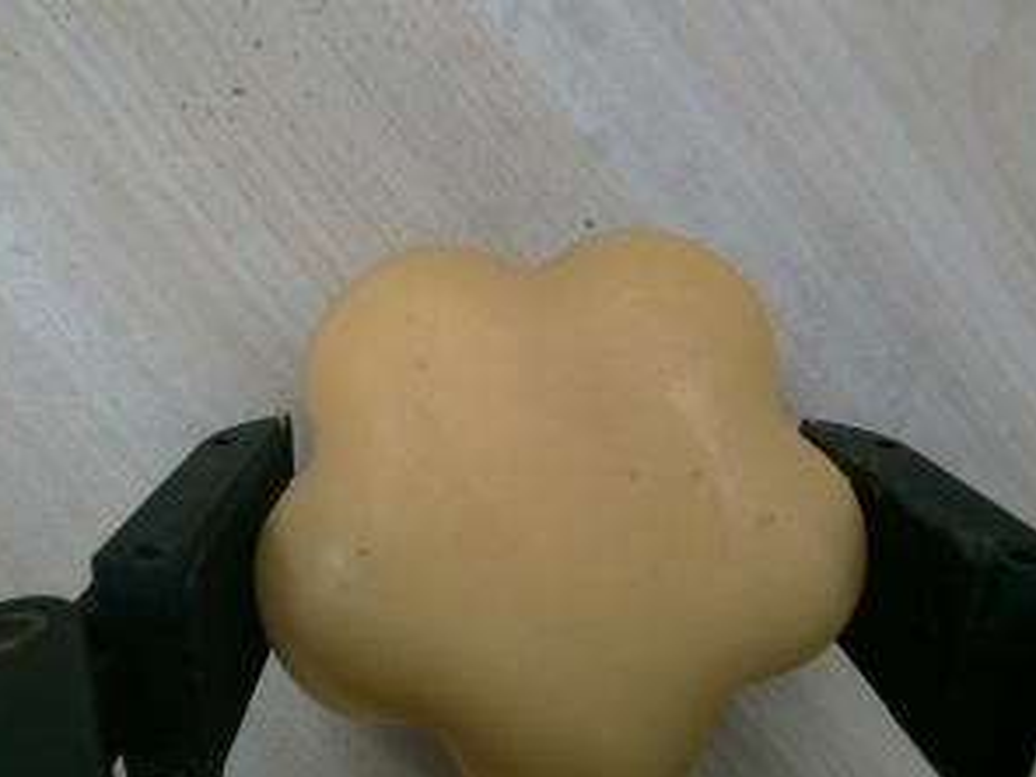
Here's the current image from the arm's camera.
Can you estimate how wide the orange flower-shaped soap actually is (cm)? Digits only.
5.8
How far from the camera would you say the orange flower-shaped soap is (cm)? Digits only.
7.1
